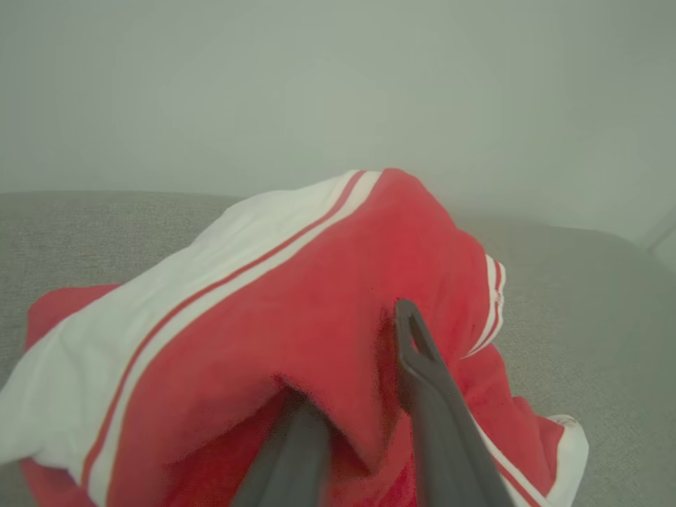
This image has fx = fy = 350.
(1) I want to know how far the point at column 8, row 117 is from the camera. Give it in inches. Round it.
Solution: 15in.
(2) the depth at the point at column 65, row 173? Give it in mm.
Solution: 430mm.
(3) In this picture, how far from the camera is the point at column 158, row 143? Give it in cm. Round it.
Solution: 44cm.
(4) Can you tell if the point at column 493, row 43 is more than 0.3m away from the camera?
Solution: Yes.
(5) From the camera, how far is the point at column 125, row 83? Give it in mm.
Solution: 383mm.
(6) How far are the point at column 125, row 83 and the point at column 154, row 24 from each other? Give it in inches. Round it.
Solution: 3in.
